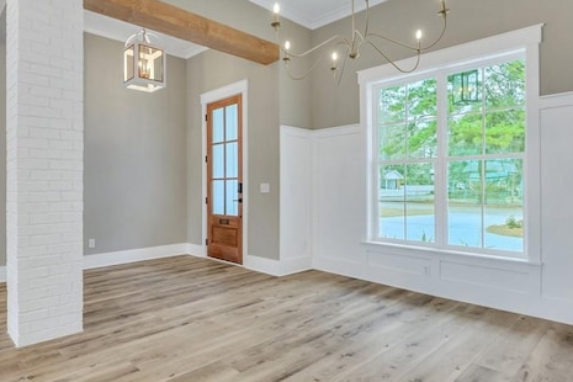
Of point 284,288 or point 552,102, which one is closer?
point 552,102

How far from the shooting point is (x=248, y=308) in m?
3.53

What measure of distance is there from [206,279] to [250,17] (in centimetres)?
328

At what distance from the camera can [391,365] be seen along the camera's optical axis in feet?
8.16

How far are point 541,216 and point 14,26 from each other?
4669 millimetres

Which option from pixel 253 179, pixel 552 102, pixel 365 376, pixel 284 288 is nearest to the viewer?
pixel 365 376

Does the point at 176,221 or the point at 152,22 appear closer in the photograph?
the point at 152,22

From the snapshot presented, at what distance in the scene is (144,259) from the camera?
223 inches

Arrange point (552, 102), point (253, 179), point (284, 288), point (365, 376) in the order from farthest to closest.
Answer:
1. point (253, 179)
2. point (284, 288)
3. point (552, 102)
4. point (365, 376)

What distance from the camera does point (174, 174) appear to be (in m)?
6.16

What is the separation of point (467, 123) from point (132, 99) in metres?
4.62

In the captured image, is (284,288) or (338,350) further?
(284,288)

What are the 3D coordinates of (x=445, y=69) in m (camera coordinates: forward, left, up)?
(4.06, -1.68, 1.30)

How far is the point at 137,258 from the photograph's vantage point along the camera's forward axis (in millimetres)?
5584

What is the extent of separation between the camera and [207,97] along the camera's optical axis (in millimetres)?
5903

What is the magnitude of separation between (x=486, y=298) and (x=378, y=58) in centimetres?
287

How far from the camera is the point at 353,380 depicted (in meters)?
2.28

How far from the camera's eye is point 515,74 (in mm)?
3654

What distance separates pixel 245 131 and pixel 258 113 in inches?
13.1

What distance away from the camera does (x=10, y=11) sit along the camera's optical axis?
2.79m

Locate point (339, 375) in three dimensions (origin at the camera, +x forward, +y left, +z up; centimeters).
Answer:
(233, -32, -116)

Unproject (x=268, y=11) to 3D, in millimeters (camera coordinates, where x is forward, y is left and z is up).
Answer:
(4674, 249, 2275)

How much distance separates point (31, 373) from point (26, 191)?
1.27m
